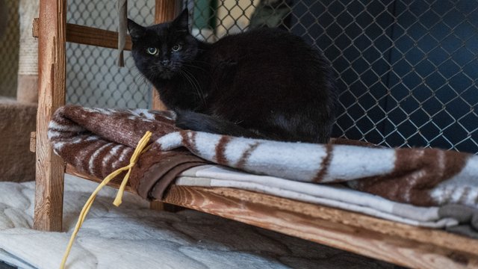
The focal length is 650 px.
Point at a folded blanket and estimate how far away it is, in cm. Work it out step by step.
Position in the image: (316, 194)
Endpoints: (179, 174), (457, 221)
Apparent size = √((457 − 179)² + (221 − 174)²) = 282 px
Physical size ≈ 42.0 cm
Distance = focal length × physical size / apparent size = 650 × 42.0 / 282 = 96.8 cm
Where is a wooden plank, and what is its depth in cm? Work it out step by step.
Position in the image: (89, 36)
Endpoints: (33, 26), (131, 43)
Apparent size = √((131 − 33)² + (43 − 26)²) = 99 px
Physical size ≈ 22.2 cm
Distance = focal length × physical size / apparent size = 650 × 22.2 / 99 = 145.8 cm
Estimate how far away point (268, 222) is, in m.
1.013
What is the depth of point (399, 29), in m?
1.757
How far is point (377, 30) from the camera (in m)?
1.795
